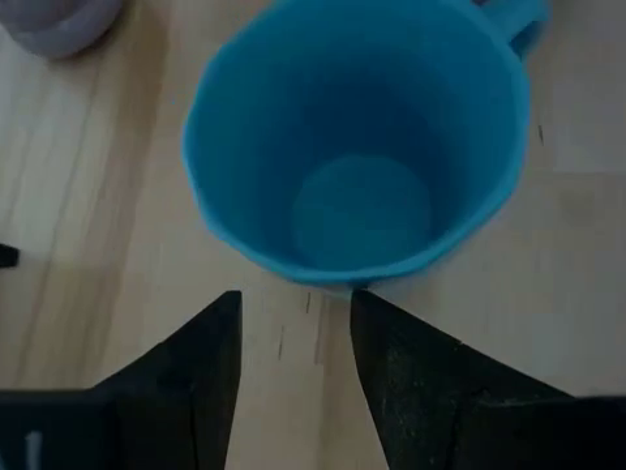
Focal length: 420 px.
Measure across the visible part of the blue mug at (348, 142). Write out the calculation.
Physical size ≈ 8.6 cm
Edges: (184, 142), (526, 142)
Size in pixels = 526 - 184 = 342 px
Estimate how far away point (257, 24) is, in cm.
12.3
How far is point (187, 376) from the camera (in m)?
0.063
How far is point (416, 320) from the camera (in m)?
0.087
